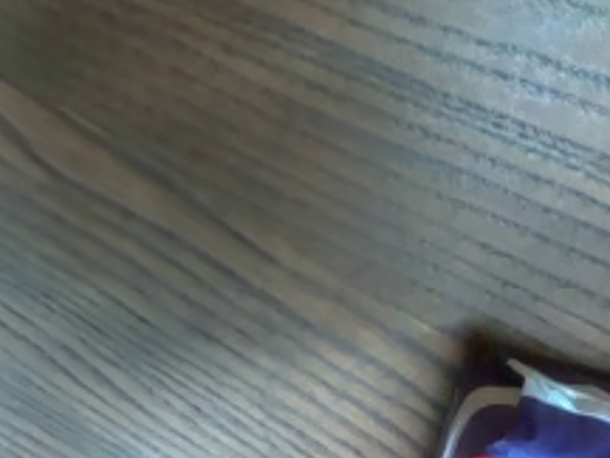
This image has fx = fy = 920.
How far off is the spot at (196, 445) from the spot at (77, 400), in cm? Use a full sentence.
Going straight from the spot at (77, 400) to the spot at (196, 445) covers 3.4 centimetres.
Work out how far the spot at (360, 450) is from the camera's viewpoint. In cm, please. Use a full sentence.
The spot at (360, 450) lies at roughly 24.6 centimetres from the camera.
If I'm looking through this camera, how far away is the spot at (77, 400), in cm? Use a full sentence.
In this image, the depth of the spot at (77, 400) is roughly 24.2 centimetres.
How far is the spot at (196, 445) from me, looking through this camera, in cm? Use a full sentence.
The spot at (196, 445) lies at roughly 24.6 centimetres from the camera.
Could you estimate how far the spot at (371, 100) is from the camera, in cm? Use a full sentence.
Along the camera's viewing axis, the spot at (371, 100) is 22.2 centimetres out.
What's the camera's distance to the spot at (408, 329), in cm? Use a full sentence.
From where the picture was taken, the spot at (408, 329) is about 23.7 centimetres away.
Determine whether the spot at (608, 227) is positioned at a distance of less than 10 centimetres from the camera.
No
